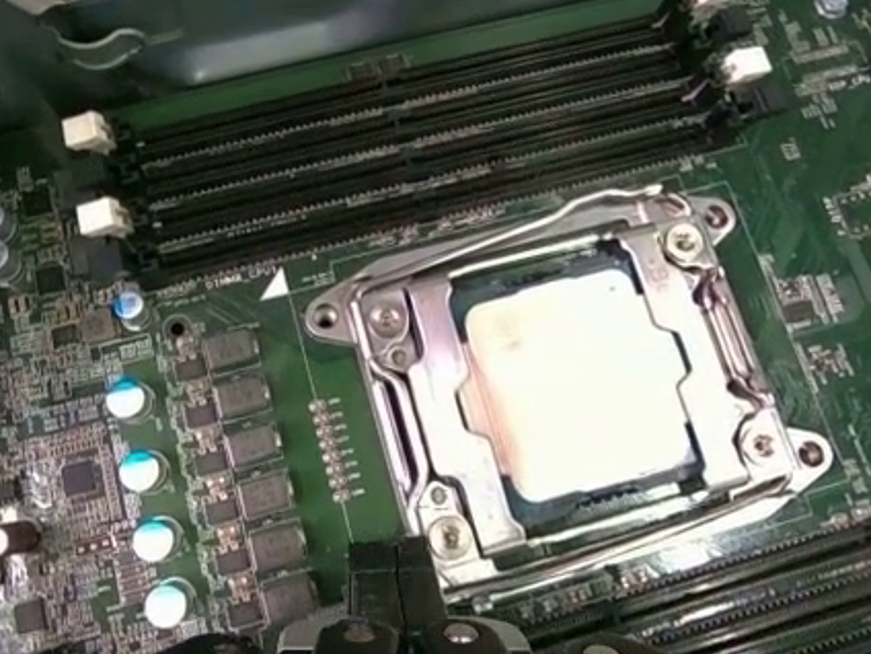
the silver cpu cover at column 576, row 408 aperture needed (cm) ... 8.2
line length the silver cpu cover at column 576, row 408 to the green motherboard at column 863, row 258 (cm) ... 8.2
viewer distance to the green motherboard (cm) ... 18.9
